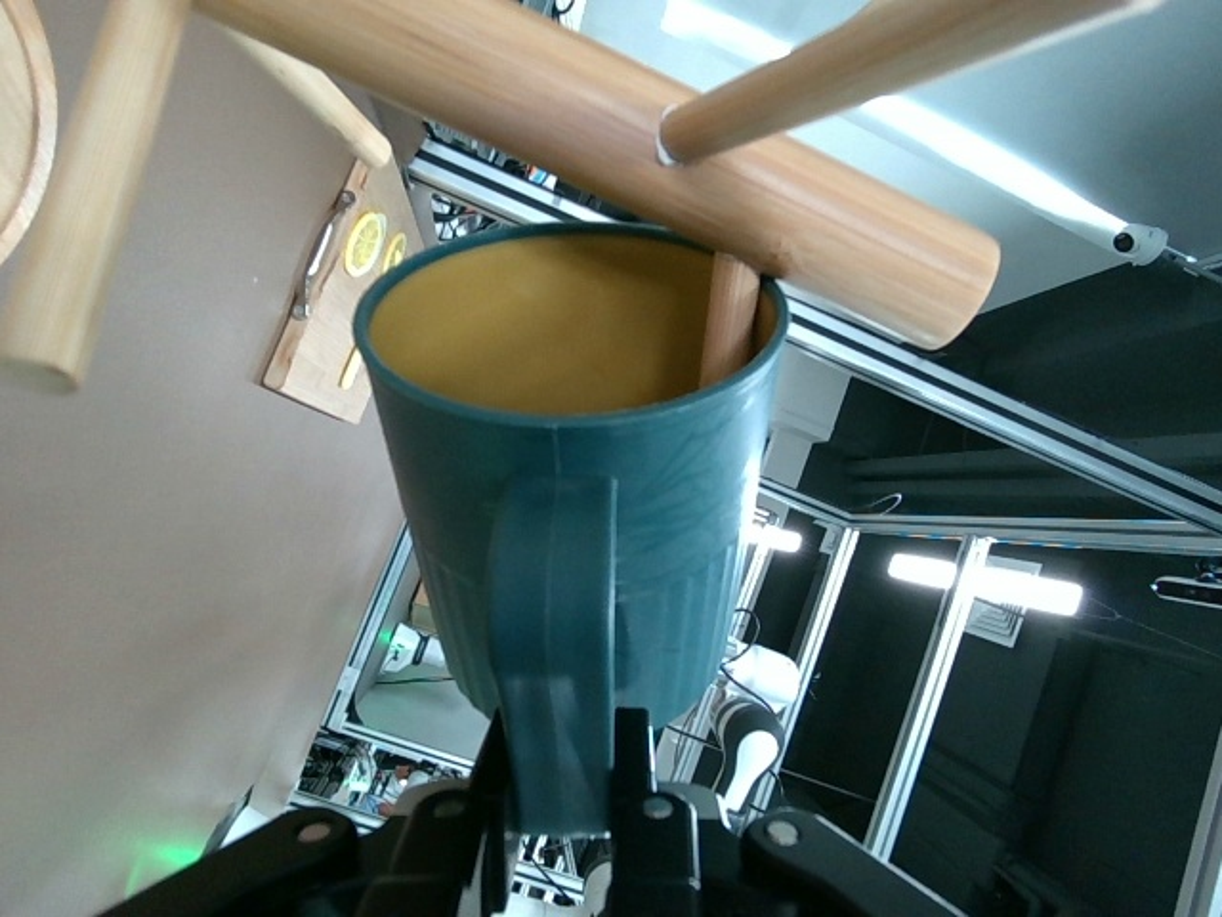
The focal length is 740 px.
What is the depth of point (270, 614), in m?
0.937
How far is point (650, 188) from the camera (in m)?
0.139
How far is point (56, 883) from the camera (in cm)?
59.5
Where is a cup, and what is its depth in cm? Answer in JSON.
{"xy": [575, 478], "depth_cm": 11.0}
